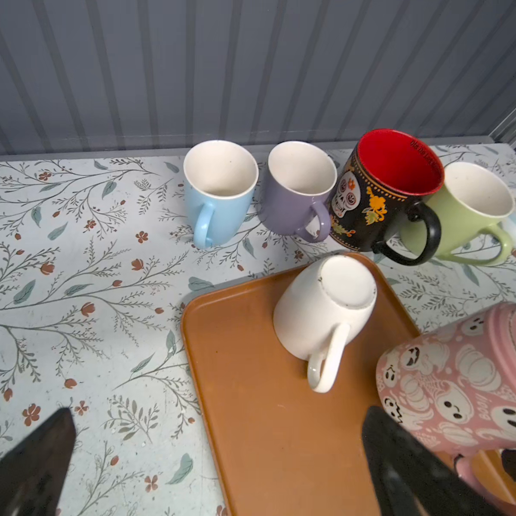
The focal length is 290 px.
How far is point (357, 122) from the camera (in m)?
0.527
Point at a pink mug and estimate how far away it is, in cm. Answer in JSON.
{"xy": [497, 382], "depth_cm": 18.6}
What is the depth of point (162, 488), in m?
0.259
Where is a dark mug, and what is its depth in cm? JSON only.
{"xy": [394, 170], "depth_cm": 39.1}
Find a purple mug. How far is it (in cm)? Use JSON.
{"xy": [302, 176], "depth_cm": 39.7}
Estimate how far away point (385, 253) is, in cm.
37.5
